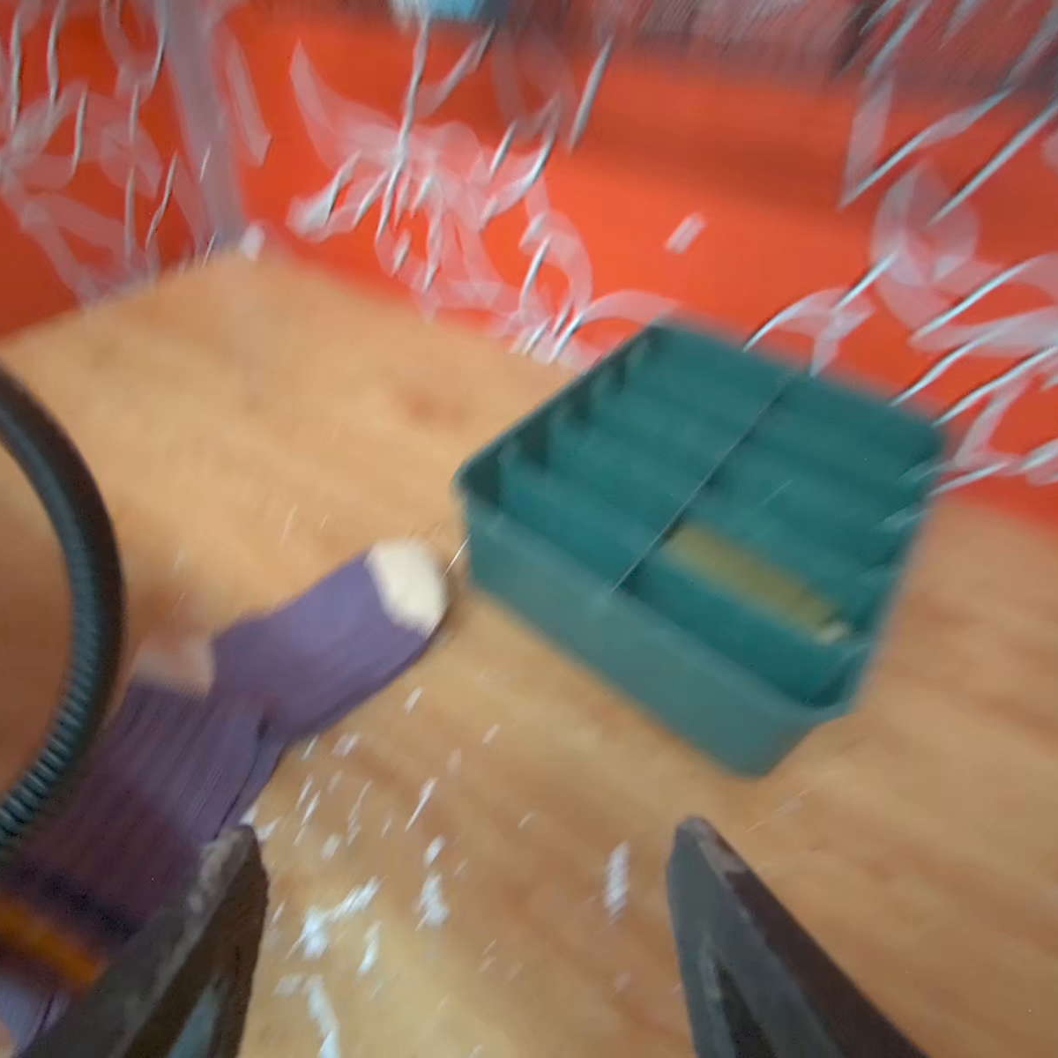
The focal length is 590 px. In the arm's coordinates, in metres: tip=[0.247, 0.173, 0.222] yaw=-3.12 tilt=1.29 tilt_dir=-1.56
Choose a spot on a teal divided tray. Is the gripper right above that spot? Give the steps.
Teal divided tray: at (692, 428)
Where the gripper would land: (461, 1055)
Gap right in the picture ~ 0.181 m
Gap up in the picture ~ 0.341 m
Picture right, in the arm's axes = (cos(yaw), sin(yaw)) = (cos(-3.12), sin(-3.12)) = (-1.000, -0.022)
Picture up, in the arm's axes = (-sin(yaw), cos(yaw)) = (0.022, -1.000)
Move = gap right * picture right + gap up * picture up = 0.181 * (-1.000, -0.022) + 0.341 * (0.022, -1.000) = (-0.173, -0.345) m
Goal = tip + move = (0.247, 0.173) + (-0.173, -0.345) = (0.074, -0.172) m
Length of the move = sqrt((-0.173)**2 + (-0.345)**2) = 0.386 m
Lined up (within 0.02 m)? 0.386 >= 0.02, so no
